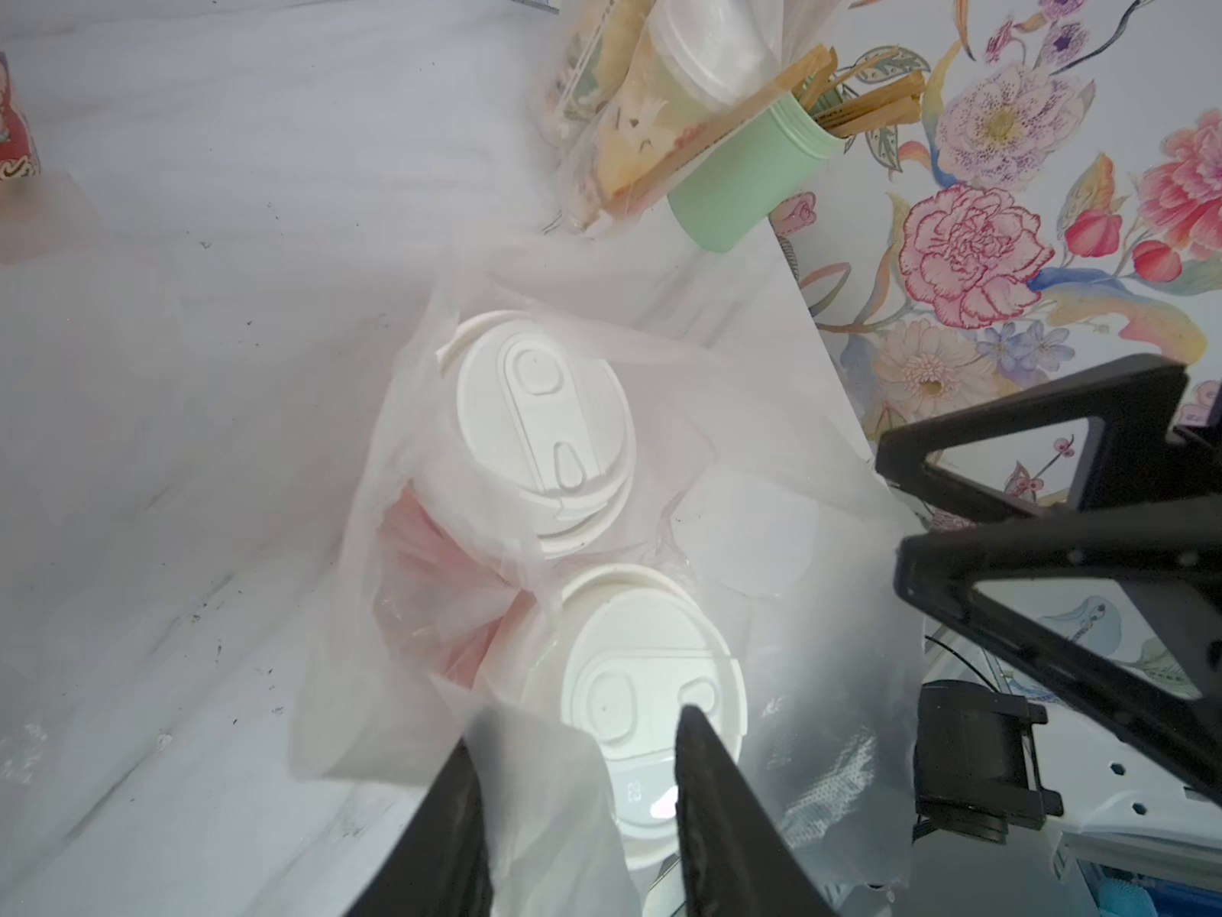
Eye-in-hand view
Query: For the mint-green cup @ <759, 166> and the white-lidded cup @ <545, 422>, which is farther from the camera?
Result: the mint-green cup
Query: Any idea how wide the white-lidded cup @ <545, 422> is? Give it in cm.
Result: 8.1 cm
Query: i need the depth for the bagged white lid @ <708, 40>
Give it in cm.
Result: 32.5 cm
